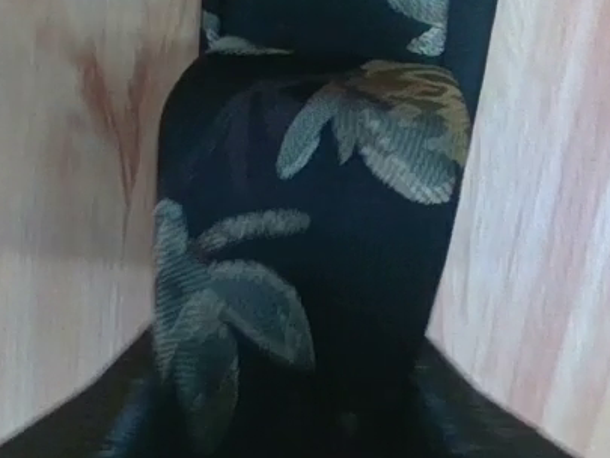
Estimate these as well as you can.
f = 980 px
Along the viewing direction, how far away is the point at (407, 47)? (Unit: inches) about 5.4 inches
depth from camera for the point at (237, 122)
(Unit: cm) about 11.6 centimetres
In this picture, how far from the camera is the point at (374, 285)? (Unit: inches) about 4.5 inches
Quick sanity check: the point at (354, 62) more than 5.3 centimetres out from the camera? yes
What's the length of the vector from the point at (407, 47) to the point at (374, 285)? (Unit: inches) about 1.5 inches
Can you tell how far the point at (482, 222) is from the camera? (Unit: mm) about 161 millimetres
